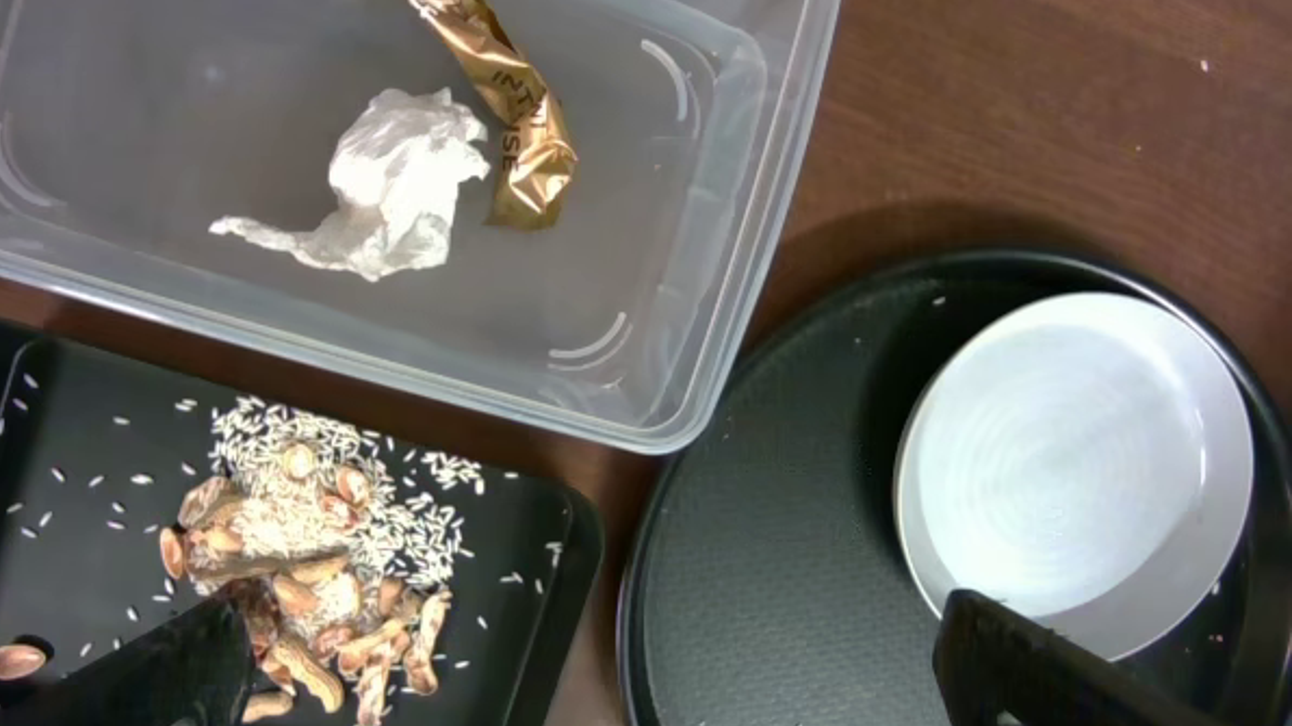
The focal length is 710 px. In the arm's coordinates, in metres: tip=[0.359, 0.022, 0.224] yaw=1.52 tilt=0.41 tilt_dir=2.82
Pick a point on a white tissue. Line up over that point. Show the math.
White tissue: pixel (404, 163)
Spot straight below the gripper: (538, 424)
Error right in the image ≈ -0.051 m
Error up in the image ≈ 0.105 m
Image right, in the arm's axes = (cos(yaw), sin(yaw)) = (cos(1.52), sin(1.52)) = (0.051, 0.999)
Image up, in the arm's axes = (-sin(yaw), cos(yaw)) = (-0.999, 0.051)
Move = error right × image right + error up × image up = -0.051 × (0.051, 0.999) + 0.105 × (-0.999, 0.051) = (-0.107, -0.046) m
New position = tip + move = (0.359, 0.022) + (-0.107, -0.046) = (0.252, -0.024) m
Length of the move = √((-0.107)² + (-0.046)²) = 0.116 m
Already lined up (within 0.02 m)? 0.116 ≥ 0.02, so no
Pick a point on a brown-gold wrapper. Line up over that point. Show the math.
Brown-gold wrapper: pixel (538, 150)
Spot straight below the gripper: (538, 424)
Error right in the image ≈ -0.001 m
Error up in the image ≈ 0.116 m
Image right, in the arm's axes = (cos(yaw), sin(yaw)) = (cos(1.52), sin(1.52)) = (0.051, 0.999)
Image up, in the arm's axes = (-sin(yaw), cos(yaw)) = (-0.999, 0.051)
Move = error right × image right + error up × image up = -0.001 × (0.051, 0.999) + 0.116 × (-0.999, 0.051) = (-0.116, 0.005) m
New position = tip + move = (0.359, 0.022) + (-0.116, 0.005) = (0.243, 0.027) m
Length of the move = √((-0.116)² + 0.005²) = 0.116 m
Already lined up (within 0.02 m)? 0.116 ≥ 0.02, so no
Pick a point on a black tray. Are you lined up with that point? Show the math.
Black tray: pixel (779, 623)
Spot straight below the gripper: (538, 424)
Error right in the image ≈ 0.120 m
Error up in the image ≈ -0.101 m
Image right, in the arm's axes = (cos(yaw), sin(yaw)) = (cos(1.52), sin(1.52)) = (0.051, 0.999)
Image up, in the arm's axes = (-sin(yaw), cos(yaw)) = (-0.999, 0.051)
Move = error right × image right + error up × image up = 0.120 × (0.051, 0.999) + (-0.101) × (-0.999, 0.051) = (0.107, 0.115) m
New position = tip + move = (0.359, 0.022) + (0.107, 0.115) = (0.466, 0.137) m
Length of the move = √(0.107² + 0.115²) = 0.157 m
Lined up (within 0.02 m)? 0.157 ≥ 0.02, so no
